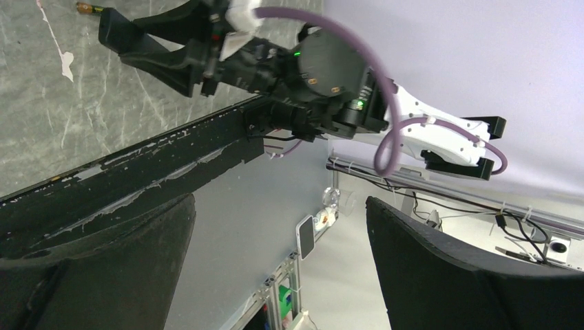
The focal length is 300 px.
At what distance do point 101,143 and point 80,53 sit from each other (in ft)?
0.374

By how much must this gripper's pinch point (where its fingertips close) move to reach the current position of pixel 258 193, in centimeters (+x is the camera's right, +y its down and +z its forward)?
(-7.2, 4.6, 56.3)

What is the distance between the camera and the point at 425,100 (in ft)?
2.479

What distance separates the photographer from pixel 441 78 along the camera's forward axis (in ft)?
2.333

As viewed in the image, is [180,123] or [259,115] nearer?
[180,123]

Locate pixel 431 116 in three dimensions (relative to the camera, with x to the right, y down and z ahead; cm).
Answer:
(17.4, -6.3, 36.8)

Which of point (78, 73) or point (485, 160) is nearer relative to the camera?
point (78, 73)

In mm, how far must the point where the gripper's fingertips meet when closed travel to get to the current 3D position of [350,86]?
151

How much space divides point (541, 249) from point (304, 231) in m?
0.611

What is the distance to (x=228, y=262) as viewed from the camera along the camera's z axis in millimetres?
680

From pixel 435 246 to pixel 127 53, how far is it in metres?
0.346

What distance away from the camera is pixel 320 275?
1.339 meters

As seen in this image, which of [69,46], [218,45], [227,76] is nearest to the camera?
[218,45]

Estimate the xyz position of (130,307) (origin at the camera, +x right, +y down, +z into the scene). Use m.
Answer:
(-0.050, 0.043, 0.091)

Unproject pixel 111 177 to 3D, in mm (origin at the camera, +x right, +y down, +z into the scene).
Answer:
(-256, 16, 420)

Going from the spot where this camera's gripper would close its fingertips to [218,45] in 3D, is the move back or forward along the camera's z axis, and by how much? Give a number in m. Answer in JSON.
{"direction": "forward", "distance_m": 0.115}

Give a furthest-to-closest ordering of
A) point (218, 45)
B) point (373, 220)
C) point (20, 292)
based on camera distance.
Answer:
point (218, 45), point (373, 220), point (20, 292)

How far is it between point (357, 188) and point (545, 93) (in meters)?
0.542

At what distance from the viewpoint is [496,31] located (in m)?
0.611

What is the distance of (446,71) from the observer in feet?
2.284

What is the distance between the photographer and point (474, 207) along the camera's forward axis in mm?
791

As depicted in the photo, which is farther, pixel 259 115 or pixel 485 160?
pixel 259 115

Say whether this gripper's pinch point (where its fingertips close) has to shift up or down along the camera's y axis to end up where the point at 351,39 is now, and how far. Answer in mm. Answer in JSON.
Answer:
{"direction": "up", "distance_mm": 125}

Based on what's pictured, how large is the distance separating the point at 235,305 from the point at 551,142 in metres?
0.837

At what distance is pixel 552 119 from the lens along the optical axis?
642mm

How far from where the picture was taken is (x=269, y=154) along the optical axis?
2.323ft

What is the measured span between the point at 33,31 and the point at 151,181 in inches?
9.30
